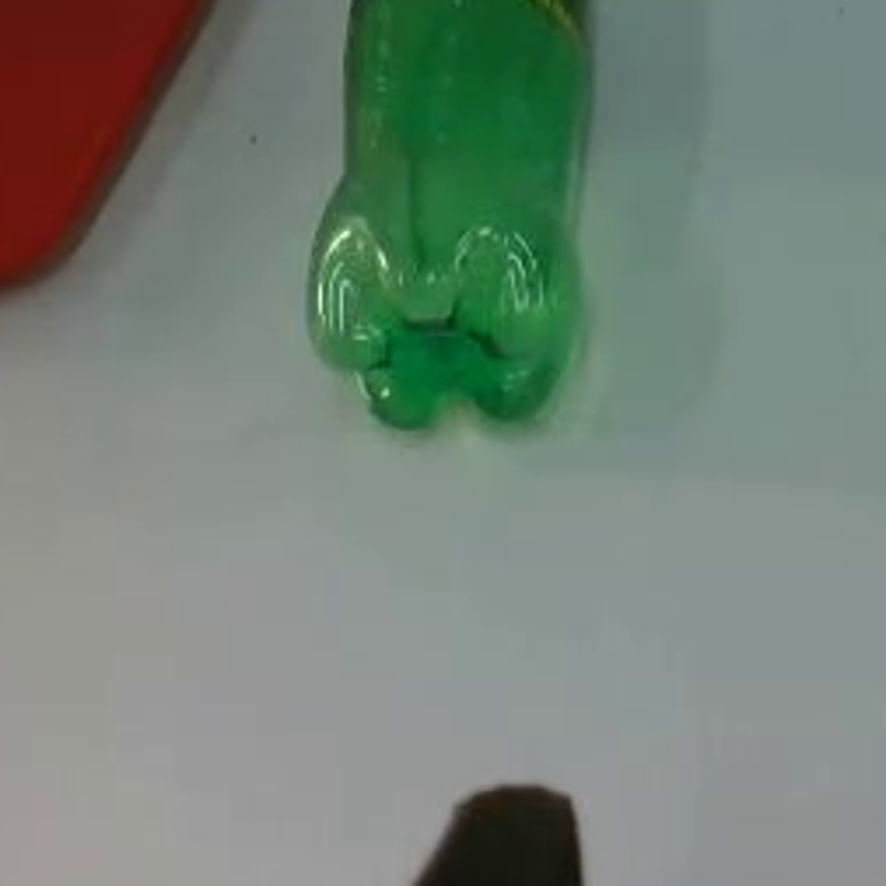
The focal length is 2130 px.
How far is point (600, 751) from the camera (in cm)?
43.9
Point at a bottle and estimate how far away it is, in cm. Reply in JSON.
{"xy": [446, 278], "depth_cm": 46.0}
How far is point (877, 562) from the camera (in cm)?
46.5
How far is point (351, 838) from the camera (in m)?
0.430
